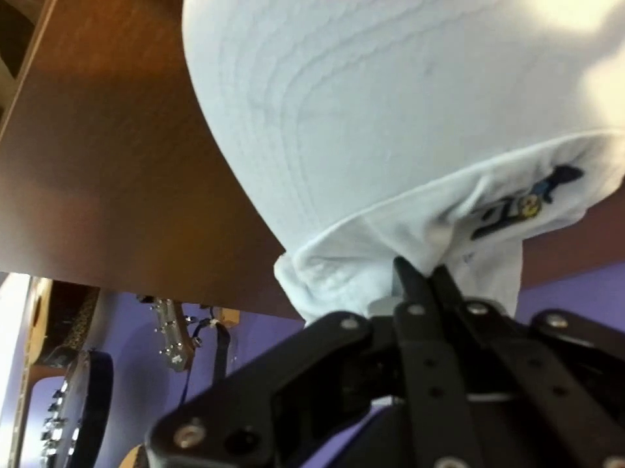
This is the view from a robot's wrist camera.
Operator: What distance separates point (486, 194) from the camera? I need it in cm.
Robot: 13.1
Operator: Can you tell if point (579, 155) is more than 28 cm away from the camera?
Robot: No
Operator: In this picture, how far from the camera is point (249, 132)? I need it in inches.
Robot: 5.0
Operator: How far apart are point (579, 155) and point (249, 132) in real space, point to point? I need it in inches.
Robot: 3.6
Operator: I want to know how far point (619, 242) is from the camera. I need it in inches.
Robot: 12.7
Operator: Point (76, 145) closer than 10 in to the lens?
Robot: Yes
